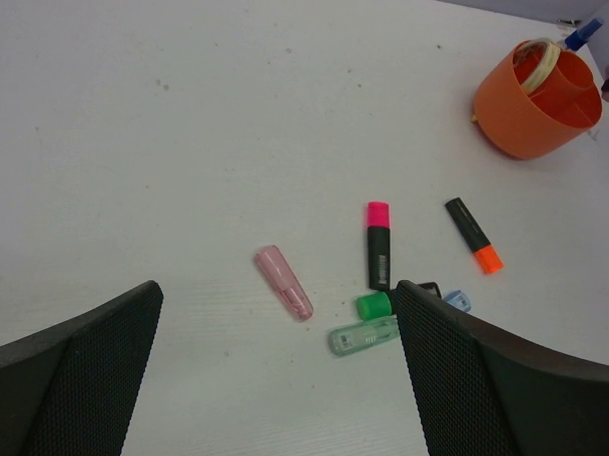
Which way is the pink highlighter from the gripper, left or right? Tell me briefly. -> Easy: left.
